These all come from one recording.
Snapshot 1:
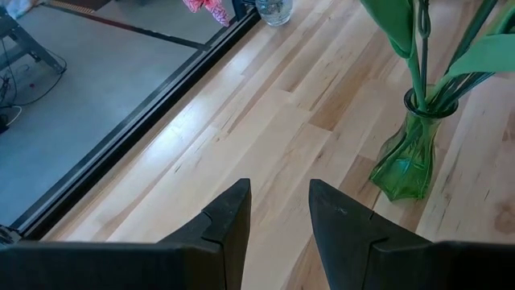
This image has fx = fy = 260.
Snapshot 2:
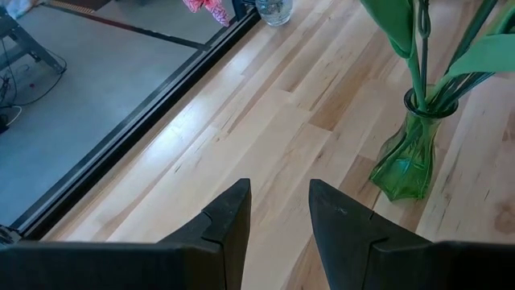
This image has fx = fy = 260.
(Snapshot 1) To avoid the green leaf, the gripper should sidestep left.
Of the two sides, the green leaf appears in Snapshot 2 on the right.
